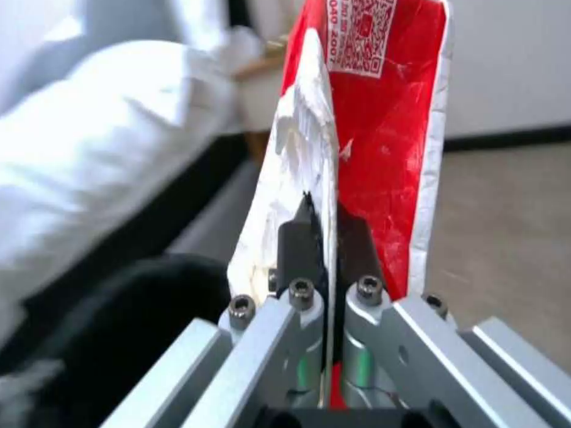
how far apart pixel column 279, row 30 and pixel column 537, row 89
In m, please. Tell me briefly.
=> About 0.895 m.
Locate the red-white wrapper and estimate the distance from the camera (m).
=> column 368, row 123, 0.158 m
Compared to pixel column 171, row 158, how much farther from the lens is pixel column 108, row 17? In m, please. Answer in a sentence.
=> The gap is 0.131 m.
